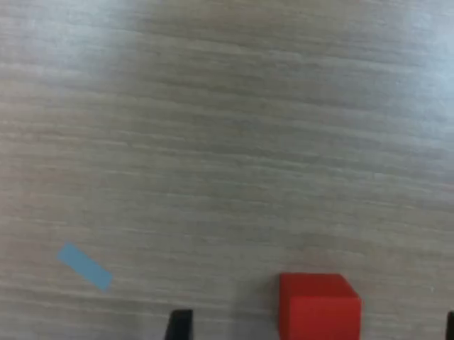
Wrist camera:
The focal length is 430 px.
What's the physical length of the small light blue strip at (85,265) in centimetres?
2.4
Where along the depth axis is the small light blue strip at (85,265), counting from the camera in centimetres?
17.3
